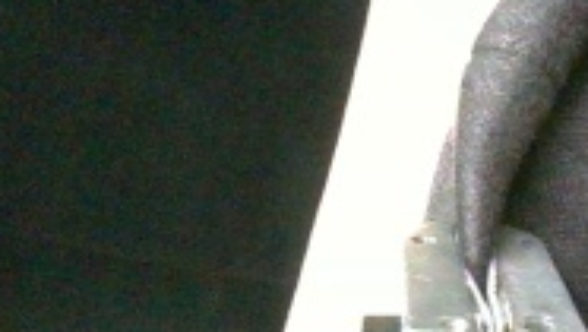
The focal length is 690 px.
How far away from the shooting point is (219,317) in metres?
1.43

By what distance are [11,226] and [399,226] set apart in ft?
2.74

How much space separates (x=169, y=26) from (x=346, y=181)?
738 mm

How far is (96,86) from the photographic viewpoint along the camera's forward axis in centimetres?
124.6

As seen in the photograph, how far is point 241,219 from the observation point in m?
1.42

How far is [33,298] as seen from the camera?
4.071 feet

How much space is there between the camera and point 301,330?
2.162 ft

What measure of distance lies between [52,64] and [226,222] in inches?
16.55

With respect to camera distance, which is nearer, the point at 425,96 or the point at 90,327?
the point at 425,96

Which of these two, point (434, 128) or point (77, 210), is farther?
point (77, 210)

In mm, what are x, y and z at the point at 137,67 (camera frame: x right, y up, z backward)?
(-264, 166, -1275)

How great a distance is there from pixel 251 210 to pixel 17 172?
42.9cm

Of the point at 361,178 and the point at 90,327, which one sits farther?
the point at 90,327

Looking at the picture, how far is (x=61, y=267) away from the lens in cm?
125.7

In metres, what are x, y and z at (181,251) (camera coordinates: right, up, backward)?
(-0.209, -0.167, -1.362)

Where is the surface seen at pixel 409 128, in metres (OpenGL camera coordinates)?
(0.101, 0.033, -0.597)

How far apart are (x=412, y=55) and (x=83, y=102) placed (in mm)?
768

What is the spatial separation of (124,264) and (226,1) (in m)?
0.52

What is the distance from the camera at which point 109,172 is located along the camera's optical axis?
1.27 m

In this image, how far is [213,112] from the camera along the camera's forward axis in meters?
1.35

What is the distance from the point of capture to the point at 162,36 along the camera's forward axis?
4.234 feet
